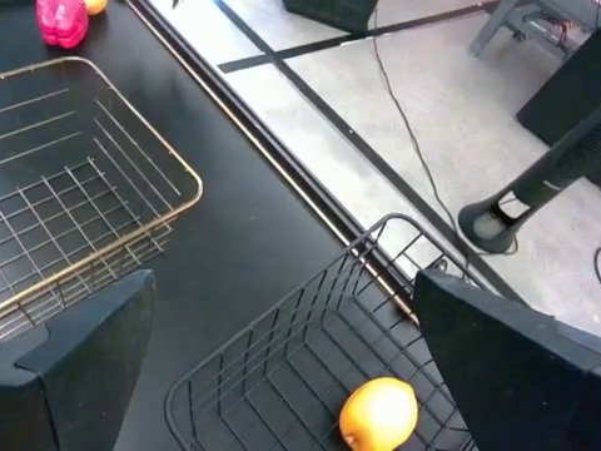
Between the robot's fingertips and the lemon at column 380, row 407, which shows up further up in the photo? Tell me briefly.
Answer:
In the photo, the robot's fingertips appear further up.
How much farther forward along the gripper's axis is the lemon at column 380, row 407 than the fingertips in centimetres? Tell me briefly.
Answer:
Still 18.1 cm.
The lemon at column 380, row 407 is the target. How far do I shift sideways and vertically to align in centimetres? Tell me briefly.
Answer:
Just 9.5 cm right and 21.7 cm down.
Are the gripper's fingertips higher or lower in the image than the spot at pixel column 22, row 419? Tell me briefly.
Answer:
In the image, the gripper's fingertips appear higher than the spot at pixel column 22, row 419.
